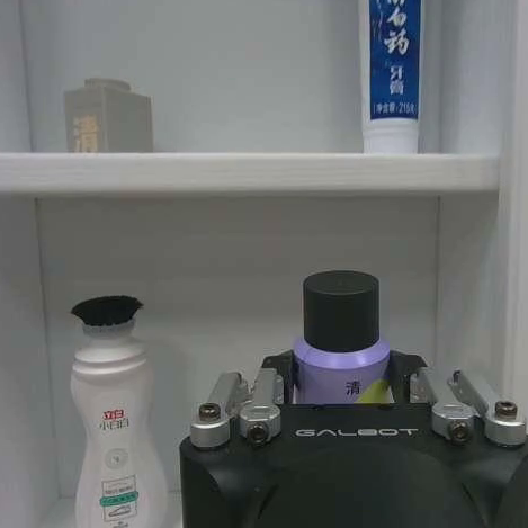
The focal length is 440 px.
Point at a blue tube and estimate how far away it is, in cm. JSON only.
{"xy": [392, 68], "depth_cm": 24.7}
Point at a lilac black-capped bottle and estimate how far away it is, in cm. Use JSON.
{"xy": [340, 345], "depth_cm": 18.1}
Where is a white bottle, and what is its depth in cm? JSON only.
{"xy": [116, 421], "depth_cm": 23.5}
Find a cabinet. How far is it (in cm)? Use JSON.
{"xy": [238, 172], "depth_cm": 20.4}
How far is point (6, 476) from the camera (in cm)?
24.5
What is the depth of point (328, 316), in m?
0.179
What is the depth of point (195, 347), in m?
0.304
